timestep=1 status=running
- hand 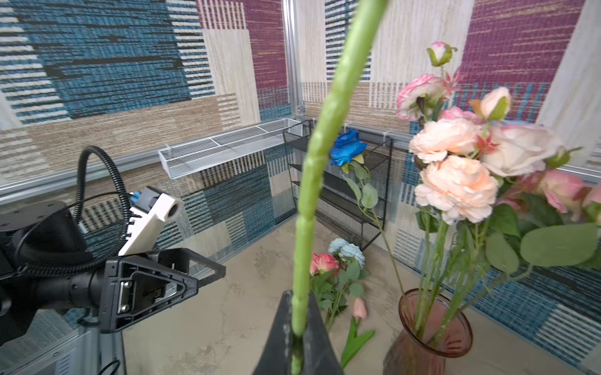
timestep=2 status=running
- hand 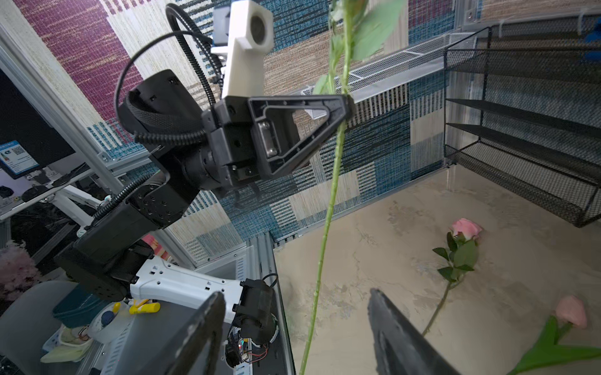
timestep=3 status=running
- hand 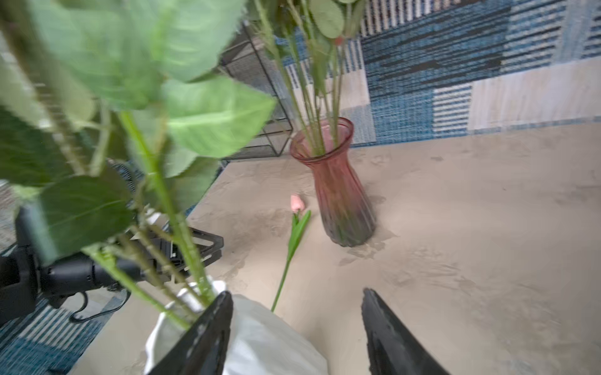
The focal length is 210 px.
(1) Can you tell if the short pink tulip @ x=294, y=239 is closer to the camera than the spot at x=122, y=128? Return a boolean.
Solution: False
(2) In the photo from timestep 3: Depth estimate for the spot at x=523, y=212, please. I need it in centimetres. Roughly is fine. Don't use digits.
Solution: Thirty-four centimetres
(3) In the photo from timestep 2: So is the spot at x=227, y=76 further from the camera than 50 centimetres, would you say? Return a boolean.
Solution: False
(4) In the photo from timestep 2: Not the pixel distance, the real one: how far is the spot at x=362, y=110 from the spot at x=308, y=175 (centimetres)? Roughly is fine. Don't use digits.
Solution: Twenty-five centimetres
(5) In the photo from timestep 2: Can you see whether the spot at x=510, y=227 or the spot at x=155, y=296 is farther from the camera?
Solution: The spot at x=510, y=227
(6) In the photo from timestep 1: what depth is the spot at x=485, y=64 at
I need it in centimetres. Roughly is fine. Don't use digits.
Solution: Thirty-nine centimetres
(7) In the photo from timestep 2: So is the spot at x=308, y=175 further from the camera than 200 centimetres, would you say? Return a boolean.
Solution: False
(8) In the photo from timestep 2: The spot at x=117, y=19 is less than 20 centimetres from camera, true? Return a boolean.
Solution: False
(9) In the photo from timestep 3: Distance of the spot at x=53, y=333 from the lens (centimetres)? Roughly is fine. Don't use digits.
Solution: Fifty-two centimetres
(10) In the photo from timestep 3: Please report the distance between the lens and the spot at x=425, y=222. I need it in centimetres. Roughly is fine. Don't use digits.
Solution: Thirty-nine centimetres
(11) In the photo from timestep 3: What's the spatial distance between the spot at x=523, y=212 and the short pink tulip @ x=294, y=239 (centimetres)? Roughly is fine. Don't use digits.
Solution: Forty-one centimetres
